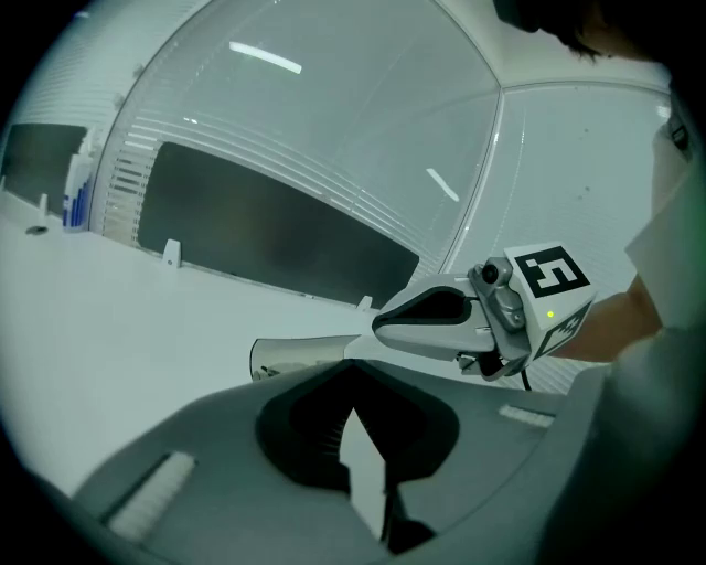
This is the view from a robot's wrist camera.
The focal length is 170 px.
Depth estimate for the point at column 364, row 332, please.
40.1 centimeters.
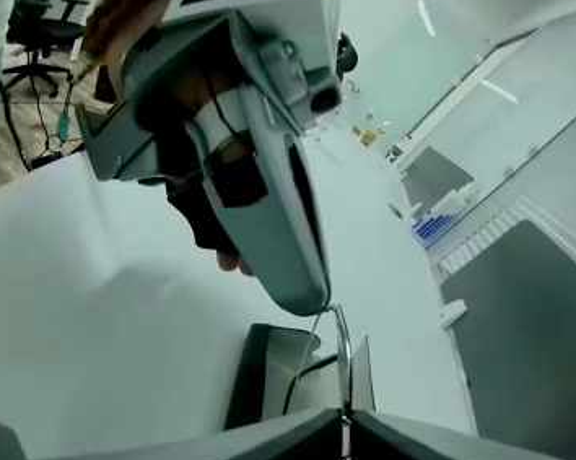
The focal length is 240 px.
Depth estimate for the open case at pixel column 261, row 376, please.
15.8 centimeters.
